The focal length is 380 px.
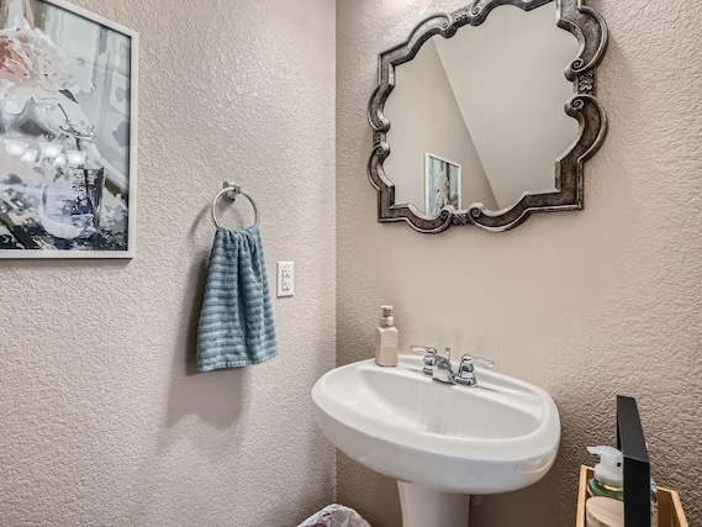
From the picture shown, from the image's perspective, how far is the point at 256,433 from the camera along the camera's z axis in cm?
123

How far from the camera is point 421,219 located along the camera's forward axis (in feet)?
4.08

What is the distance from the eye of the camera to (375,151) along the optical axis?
4.44 ft

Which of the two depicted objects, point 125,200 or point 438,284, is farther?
point 438,284

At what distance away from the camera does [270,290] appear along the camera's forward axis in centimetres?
127

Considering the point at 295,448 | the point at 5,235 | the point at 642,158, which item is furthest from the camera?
the point at 295,448

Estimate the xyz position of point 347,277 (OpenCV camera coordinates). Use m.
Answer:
(-0.02, 0.05, 1.46)

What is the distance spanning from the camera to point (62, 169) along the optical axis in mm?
828

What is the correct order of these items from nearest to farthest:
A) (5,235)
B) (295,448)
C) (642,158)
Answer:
(5,235), (642,158), (295,448)

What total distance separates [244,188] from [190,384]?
61 cm

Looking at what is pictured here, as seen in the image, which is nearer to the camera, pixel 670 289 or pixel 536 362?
pixel 670 289

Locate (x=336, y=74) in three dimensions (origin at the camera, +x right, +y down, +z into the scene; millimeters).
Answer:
(-61, -739, 1500)

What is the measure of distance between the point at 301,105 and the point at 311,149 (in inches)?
6.2

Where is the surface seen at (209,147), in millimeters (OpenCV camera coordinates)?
(-418, -341, 1108)

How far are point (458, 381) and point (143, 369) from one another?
2.77ft

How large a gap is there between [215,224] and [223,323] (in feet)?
0.96

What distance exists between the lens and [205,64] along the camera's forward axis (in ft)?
3.60

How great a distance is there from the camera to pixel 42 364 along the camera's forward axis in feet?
2.65

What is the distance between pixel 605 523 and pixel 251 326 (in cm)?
88

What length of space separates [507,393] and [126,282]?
1.03 meters

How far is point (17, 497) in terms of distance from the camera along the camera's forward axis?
78 cm

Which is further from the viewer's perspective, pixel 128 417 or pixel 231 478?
pixel 231 478

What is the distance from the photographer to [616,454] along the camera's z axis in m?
0.71
